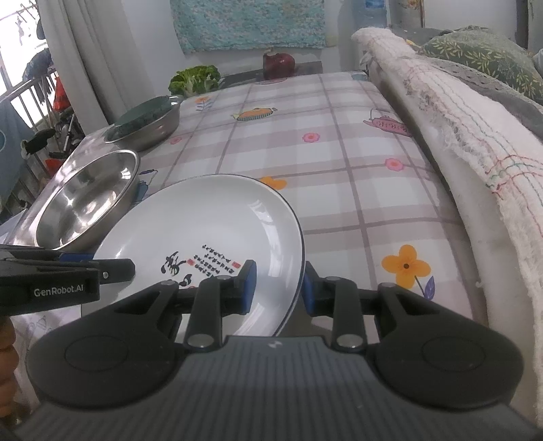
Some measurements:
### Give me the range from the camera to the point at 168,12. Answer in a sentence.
Its depth is about 1577 mm.

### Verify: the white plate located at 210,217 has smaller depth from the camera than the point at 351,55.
Yes

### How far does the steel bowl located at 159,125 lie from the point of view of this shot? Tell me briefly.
Approximately 372 mm.

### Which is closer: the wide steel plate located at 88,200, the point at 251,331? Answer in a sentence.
The point at 251,331 is in front.

